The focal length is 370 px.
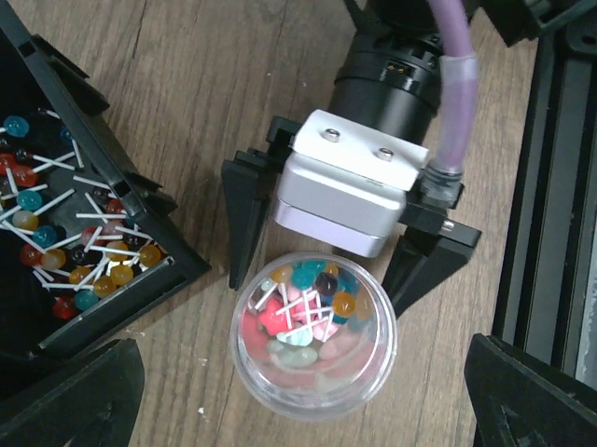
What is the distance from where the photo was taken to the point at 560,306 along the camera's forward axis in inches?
10.56

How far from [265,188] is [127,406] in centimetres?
13.2

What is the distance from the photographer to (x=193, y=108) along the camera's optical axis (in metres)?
0.269

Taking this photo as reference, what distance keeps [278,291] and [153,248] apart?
93mm

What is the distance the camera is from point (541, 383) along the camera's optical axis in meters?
0.067

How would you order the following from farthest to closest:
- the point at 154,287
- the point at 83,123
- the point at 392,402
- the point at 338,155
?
the point at 392,402
the point at 154,287
the point at 83,123
the point at 338,155

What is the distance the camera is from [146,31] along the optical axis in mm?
271

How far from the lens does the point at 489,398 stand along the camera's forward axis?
82 millimetres

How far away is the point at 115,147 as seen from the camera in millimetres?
242

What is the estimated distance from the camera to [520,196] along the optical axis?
274mm

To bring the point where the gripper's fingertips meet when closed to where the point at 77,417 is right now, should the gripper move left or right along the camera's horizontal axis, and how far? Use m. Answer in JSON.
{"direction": "left", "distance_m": 0.043}

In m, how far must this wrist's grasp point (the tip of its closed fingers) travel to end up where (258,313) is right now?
0.137

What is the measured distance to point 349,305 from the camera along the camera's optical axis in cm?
21.8

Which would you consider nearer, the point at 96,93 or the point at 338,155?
the point at 338,155

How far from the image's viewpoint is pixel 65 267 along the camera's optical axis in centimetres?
25.3

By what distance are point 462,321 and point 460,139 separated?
186 millimetres

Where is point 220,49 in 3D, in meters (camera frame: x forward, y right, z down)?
(0.272, -0.061, -0.133)

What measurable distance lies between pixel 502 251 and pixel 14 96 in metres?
0.354

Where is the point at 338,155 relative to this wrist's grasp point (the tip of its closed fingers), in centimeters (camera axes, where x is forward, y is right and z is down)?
(3.1, 1.2, -5.9)

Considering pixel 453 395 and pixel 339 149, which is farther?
pixel 453 395

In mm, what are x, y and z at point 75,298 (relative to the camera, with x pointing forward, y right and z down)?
(244, -153, 48)

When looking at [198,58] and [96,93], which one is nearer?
[96,93]

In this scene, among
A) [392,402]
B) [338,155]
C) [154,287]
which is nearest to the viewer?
[338,155]

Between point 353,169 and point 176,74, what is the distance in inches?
8.09

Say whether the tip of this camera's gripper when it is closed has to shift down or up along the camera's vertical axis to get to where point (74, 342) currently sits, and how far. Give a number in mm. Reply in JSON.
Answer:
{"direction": "down", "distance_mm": 35}

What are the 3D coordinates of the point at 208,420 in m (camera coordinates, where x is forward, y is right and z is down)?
(0.255, -0.066, 0.136)

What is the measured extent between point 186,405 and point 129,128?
203 mm
